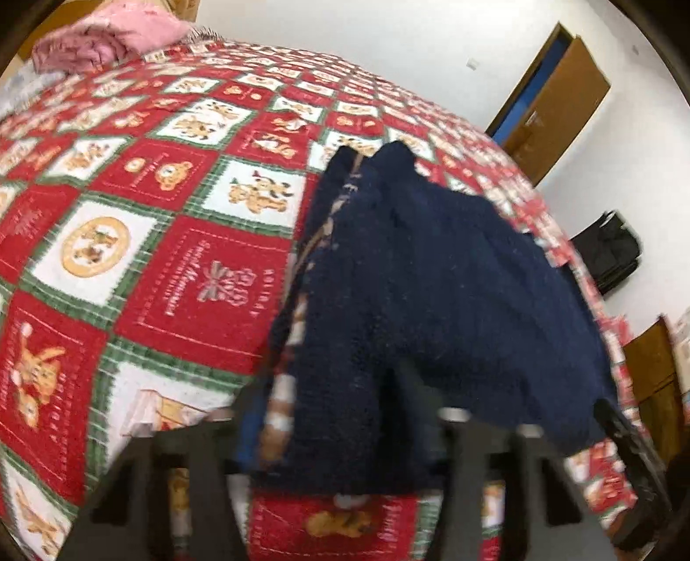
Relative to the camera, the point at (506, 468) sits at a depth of 0.056 m.
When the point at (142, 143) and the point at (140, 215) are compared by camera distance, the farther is the point at (142, 143).
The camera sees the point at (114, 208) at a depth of 0.131 m.
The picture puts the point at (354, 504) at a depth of 0.094 m.
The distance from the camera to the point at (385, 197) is 0.181 m.
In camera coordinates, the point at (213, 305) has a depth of 0.129 m.
